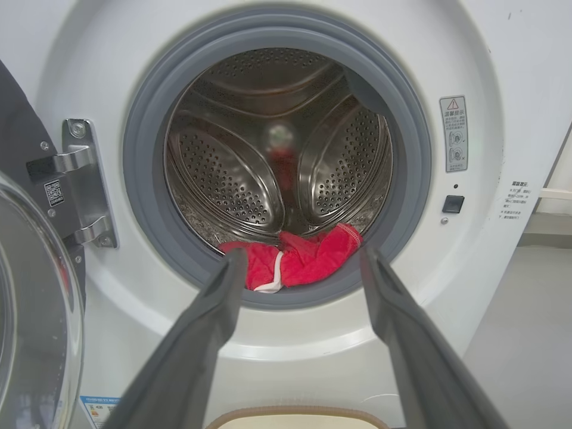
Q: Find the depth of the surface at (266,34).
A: From the viewpoint of this photo, the surface at (266,34) is 24.6 centimeters away.
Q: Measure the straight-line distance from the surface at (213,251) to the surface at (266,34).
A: The estimated distance from the surface at (266,34) to the surface at (213,251) is 29.3 centimeters.
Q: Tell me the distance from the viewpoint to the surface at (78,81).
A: From where the picture was taken, the surface at (78,81) is about 26.0 centimeters away.
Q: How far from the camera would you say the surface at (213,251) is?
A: The surface at (213,251) appears at a camera distance of 42.8 centimeters.
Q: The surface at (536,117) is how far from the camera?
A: From where the picture was taken, the surface at (536,117) is about 26.9 centimeters away.
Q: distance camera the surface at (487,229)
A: The camera sees the surface at (487,229) at a depth of 32.5 centimeters.
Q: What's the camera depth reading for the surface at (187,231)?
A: Measured from the camera, the surface at (187,231) is 39.6 centimeters away.
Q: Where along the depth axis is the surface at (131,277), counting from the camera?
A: Looking through the camera, the surface at (131,277) is about 35.7 centimeters away.
